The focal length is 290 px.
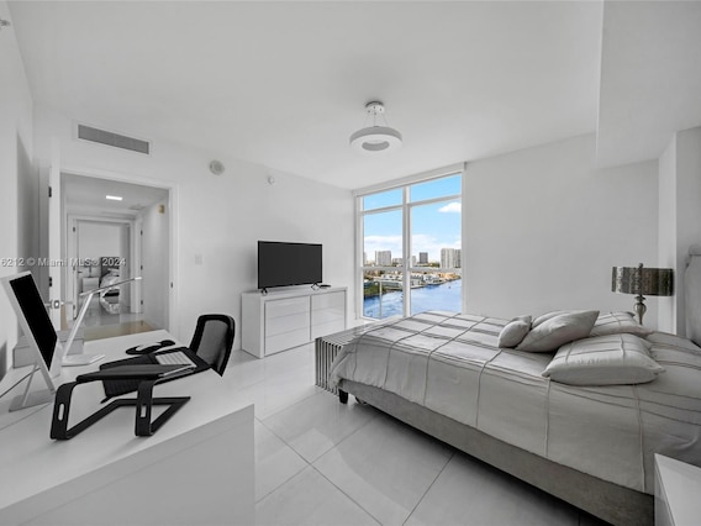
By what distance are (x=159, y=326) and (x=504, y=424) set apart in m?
5.17

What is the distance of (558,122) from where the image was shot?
2728 millimetres

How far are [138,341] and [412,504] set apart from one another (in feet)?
6.12

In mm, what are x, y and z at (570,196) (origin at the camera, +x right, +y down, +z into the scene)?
(2495, -744, 3106)

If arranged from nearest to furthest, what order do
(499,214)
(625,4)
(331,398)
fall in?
(625,4), (331,398), (499,214)

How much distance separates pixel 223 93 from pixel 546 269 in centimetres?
377

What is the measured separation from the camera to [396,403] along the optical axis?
1.96m

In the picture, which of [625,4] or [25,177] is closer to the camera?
[625,4]

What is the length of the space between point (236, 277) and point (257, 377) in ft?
4.74

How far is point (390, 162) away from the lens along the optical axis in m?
4.00

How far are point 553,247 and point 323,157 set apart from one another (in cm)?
303

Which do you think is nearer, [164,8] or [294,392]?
[164,8]

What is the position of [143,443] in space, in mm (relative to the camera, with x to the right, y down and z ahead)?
(-564, 497, 812)

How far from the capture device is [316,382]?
108 inches

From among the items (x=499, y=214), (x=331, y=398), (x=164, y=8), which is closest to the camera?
(x=164, y=8)

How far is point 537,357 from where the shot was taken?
5.63 ft

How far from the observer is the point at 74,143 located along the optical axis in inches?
109

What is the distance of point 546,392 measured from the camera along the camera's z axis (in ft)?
4.44

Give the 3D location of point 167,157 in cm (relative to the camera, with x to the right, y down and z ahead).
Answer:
(-204, -118, 330)

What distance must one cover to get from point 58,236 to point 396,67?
2583mm

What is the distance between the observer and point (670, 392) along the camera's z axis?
44.7 inches

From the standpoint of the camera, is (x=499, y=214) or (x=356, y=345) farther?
(x=499, y=214)

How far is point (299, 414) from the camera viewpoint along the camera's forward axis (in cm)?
225
